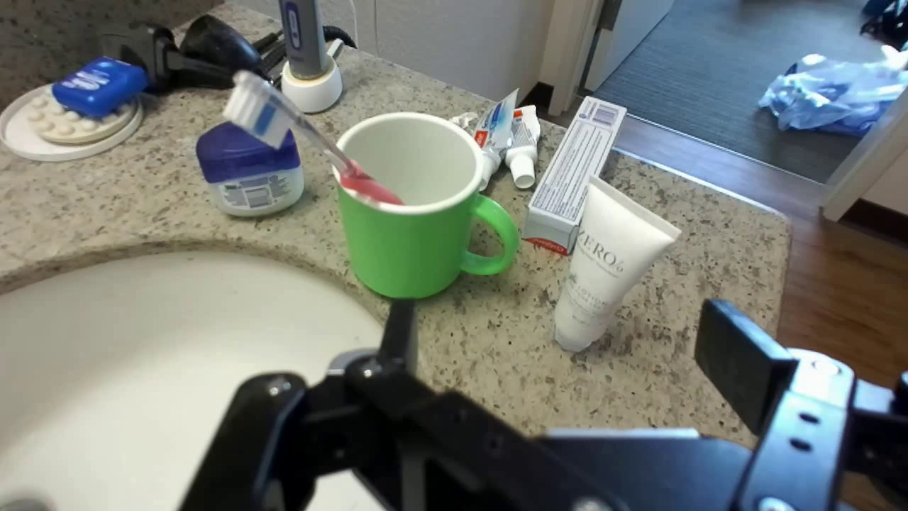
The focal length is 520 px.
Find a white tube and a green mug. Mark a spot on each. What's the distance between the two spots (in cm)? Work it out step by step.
White tube: pixel (606, 262), depth ≈ 24.0 cm
Green mug: pixel (415, 241), depth ≈ 26.0 cm
Difference across the image ≈ 9.1 cm
Depth difference = 26.0 - 24.0 = 2.0 cm
Total distance = √(difference across the image² + depth difference²) = √(9.1² + 2.0²) = 9.3 cm
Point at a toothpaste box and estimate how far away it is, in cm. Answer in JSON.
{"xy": [576, 174], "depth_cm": 35.4}
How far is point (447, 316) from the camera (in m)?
0.307
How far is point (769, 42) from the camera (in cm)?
225.5
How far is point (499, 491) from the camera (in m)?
0.075
